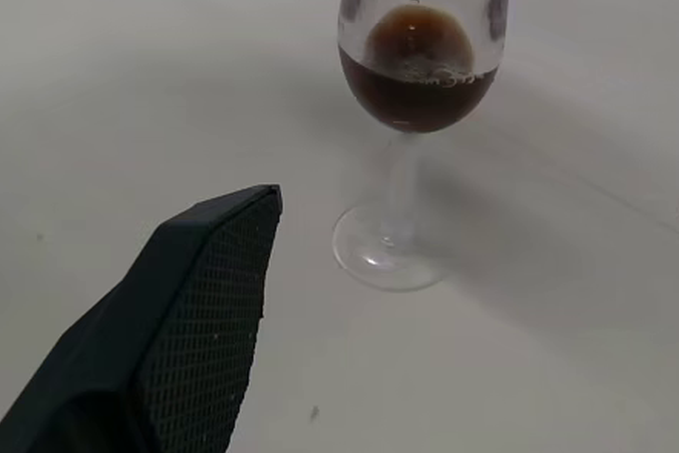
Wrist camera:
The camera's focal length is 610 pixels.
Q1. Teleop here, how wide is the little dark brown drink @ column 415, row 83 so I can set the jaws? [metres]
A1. around 0.051 metres

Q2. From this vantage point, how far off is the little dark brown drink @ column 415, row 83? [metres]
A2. around 0.238 metres

